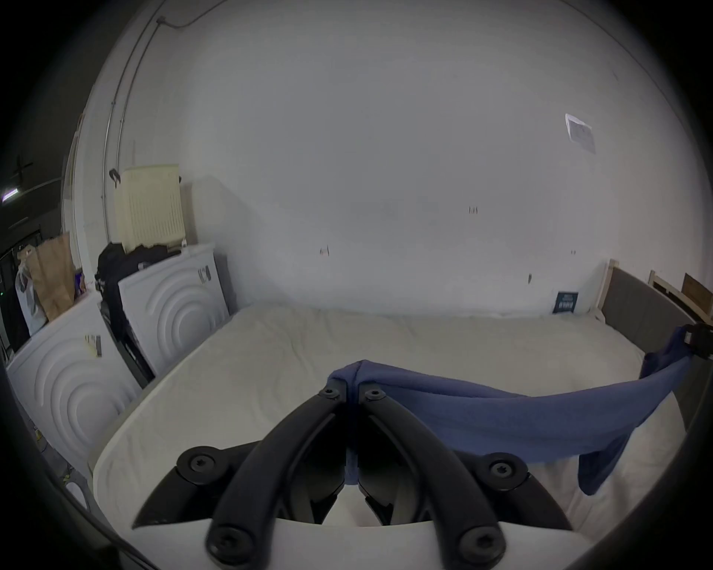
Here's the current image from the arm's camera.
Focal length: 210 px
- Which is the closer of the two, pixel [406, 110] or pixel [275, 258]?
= pixel [406, 110]
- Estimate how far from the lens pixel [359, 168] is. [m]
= 0.787
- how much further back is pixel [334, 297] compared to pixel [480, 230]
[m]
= 0.256
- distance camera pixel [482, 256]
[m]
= 0.810
